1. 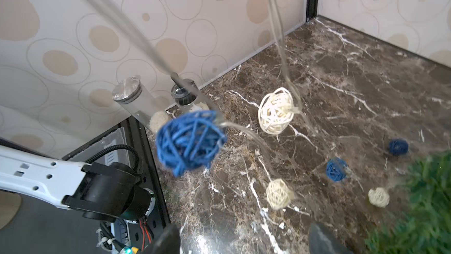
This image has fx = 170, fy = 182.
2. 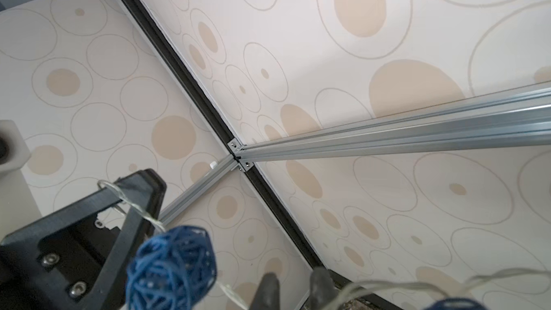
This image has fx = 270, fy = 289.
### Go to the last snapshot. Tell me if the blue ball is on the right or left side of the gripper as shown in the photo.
left

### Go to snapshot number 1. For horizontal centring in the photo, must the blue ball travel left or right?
left

